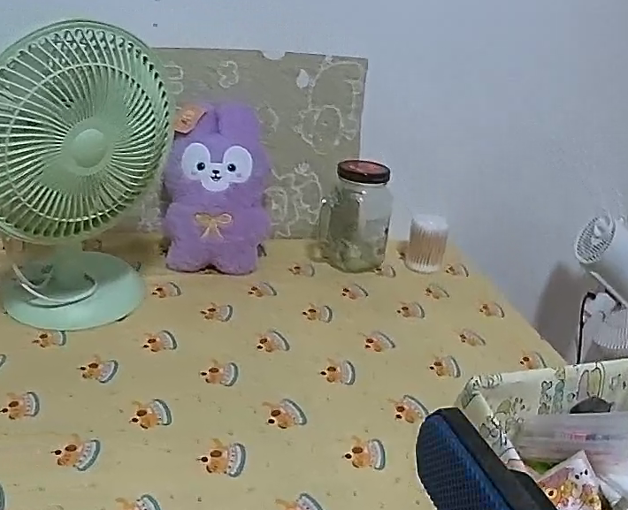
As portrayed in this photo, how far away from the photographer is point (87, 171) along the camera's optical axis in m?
0.444

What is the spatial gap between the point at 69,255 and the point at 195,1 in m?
0.373

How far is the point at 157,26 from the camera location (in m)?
0.657

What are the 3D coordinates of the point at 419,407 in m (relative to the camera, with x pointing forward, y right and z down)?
(0.496, 0.104, 0.142)

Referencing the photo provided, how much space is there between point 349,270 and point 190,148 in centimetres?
26.9

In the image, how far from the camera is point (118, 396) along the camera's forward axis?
454mm

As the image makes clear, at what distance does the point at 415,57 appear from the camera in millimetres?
769

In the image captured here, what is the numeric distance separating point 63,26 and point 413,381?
0.462m

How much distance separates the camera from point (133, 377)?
0.480 metres

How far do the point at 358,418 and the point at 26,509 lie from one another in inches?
11.31

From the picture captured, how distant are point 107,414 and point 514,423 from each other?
337mm

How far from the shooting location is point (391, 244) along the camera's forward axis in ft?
2.796

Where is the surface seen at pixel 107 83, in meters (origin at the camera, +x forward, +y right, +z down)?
(0.438, -0.177, -0.153)

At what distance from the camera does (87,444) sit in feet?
1.285

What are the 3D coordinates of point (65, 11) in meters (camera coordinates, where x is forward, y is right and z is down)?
(0.611, -0.313, -0.326)

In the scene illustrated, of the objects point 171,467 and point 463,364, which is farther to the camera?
point 463,364

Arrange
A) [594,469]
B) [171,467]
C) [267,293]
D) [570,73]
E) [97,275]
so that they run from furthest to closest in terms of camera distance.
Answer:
1. [570,73]
2. [267,293]
3. [97,275]
4. [171,467]
5. [594,469]

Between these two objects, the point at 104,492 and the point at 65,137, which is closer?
the point at 104,492

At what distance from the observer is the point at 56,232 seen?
0.471m

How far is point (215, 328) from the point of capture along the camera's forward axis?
581mm

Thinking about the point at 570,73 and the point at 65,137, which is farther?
the point at 570,73

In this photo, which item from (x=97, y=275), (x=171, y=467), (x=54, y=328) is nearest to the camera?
(x=171, y=467)

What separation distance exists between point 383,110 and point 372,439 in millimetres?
503
